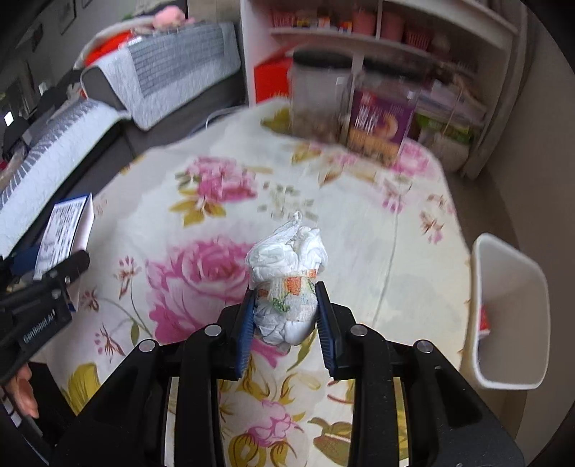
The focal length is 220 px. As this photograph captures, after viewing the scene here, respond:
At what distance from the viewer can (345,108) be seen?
11.79 inches

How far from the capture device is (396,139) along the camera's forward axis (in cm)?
27.9

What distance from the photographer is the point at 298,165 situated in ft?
1.063

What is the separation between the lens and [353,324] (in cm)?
8.1

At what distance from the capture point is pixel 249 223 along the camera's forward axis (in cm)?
26.1

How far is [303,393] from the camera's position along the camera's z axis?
0.501 feet

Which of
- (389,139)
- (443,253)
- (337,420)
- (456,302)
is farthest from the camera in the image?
(389,139)

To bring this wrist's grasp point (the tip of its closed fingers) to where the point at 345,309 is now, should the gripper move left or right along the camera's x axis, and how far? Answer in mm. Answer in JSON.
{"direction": "right", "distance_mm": 24}

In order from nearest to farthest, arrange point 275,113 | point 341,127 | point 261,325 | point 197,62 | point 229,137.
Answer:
point 261,325 < point 341,127 < point 229,137 < point 275,113 < point 197,62

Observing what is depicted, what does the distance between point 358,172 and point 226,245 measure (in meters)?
0.212

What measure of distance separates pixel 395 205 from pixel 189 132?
88.5 centimetres

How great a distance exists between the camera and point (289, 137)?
14.59 inches

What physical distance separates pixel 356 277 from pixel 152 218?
27.5cm

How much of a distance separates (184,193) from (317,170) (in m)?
0.200

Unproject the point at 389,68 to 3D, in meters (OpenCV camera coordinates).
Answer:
(0.135, -0.221, 0.210)

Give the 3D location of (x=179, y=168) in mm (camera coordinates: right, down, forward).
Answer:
(-186, -112, 335)

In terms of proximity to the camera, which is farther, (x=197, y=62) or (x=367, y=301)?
(x=197, y=62)

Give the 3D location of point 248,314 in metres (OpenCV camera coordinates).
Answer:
(-0.017, 0.034, 0.089)

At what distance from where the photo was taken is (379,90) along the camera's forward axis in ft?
0.783

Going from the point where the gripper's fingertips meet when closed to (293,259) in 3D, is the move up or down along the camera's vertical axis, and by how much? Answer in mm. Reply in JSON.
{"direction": "up", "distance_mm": 25}

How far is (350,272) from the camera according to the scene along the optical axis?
22.0 cm

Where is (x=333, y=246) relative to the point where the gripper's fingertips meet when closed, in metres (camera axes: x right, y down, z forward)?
(0.049, -0.022, 0.110)

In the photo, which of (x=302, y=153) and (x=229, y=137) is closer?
(x=302, y=153)

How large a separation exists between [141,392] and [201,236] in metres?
0.223

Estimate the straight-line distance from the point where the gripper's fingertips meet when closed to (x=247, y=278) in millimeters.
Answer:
100

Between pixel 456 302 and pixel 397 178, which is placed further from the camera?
pixel 397 178

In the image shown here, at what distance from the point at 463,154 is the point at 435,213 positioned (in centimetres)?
66.8
